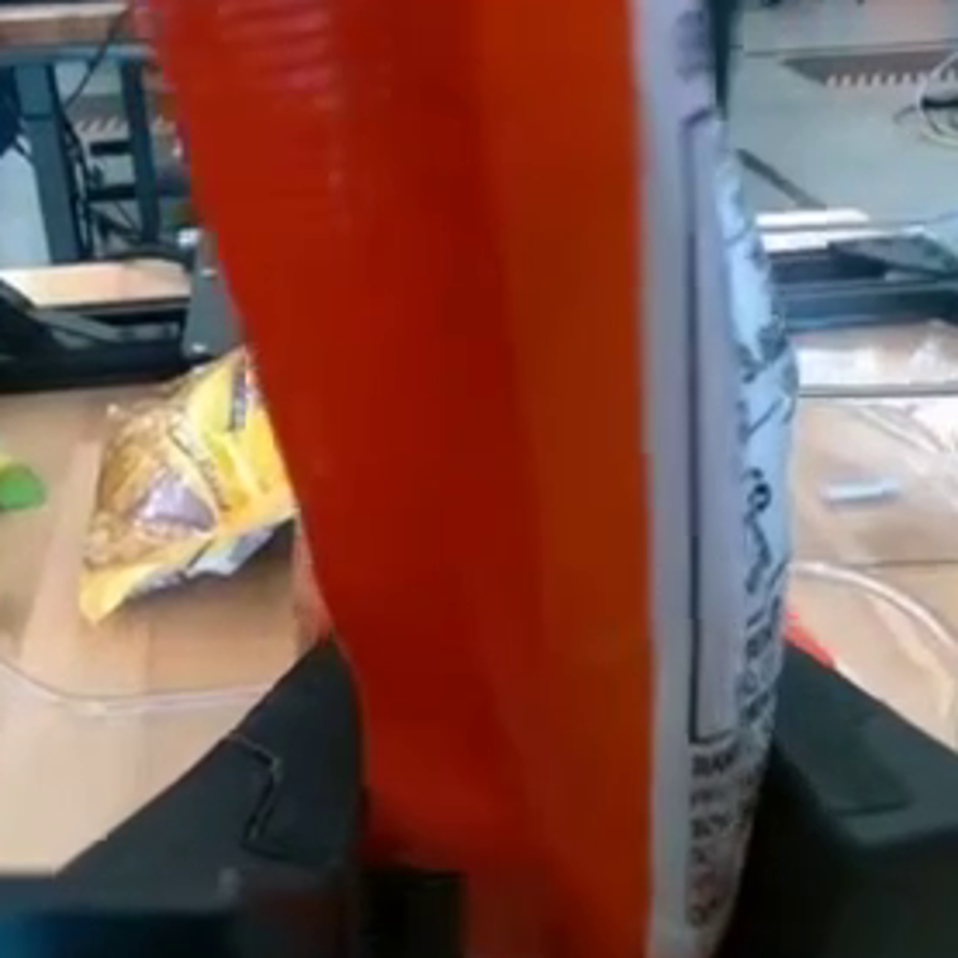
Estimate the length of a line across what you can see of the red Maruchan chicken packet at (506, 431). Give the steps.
Real size: about 2.8 cm
Edges: (296, 487), (788, 358)
Size in pixels = sqrt((788 - 296)^2 + (487 - 358)^2) = 509 px
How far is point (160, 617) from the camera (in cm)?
42.5
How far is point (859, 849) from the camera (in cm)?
5.9
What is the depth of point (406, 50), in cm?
5.2
